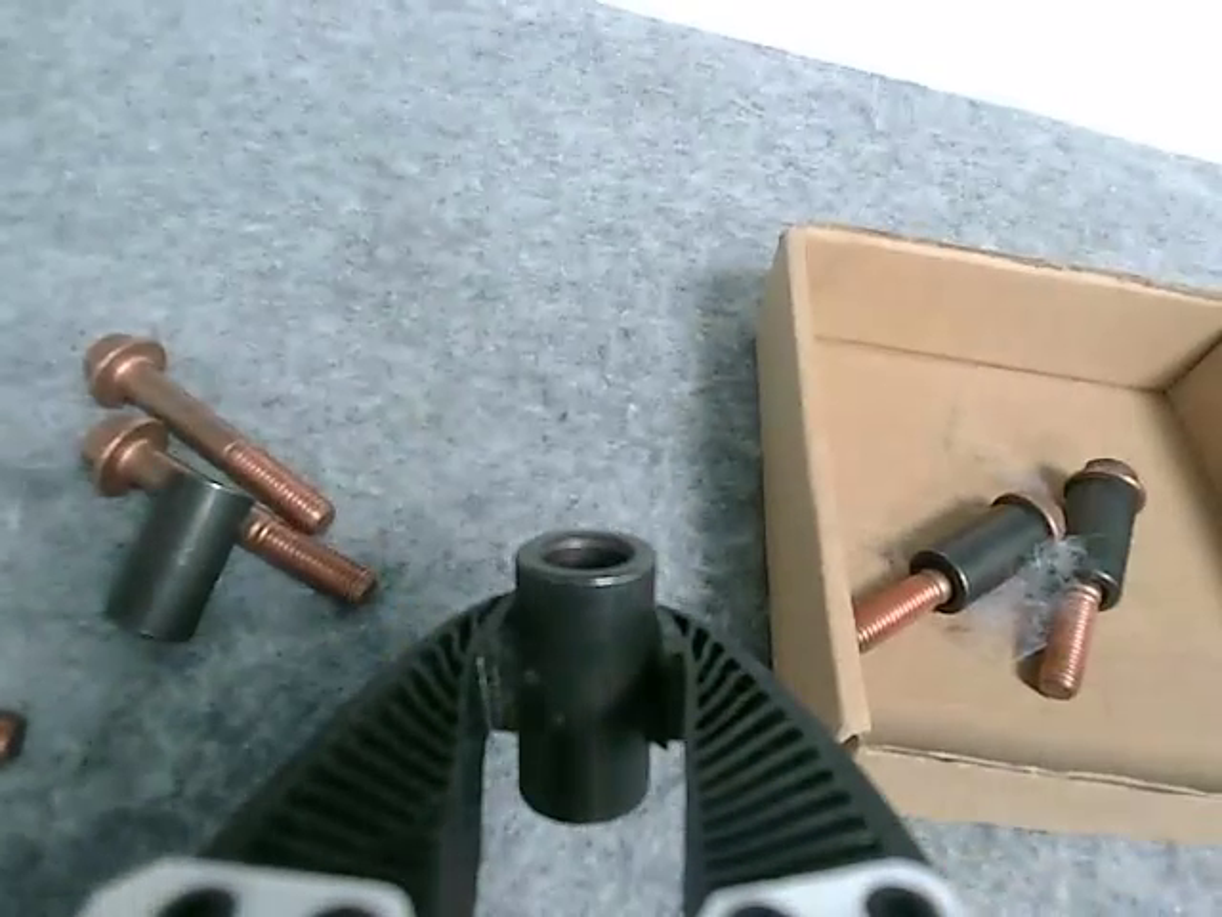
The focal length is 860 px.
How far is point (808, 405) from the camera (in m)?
0.204
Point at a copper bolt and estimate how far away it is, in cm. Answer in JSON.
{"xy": [125, 367], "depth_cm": 21.2}
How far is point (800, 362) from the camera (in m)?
0.213
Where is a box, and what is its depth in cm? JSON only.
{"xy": [936, 377], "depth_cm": 27.6}
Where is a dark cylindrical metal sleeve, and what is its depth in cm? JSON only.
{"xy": [583, 619], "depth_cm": 11.0}
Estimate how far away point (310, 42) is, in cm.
33.4
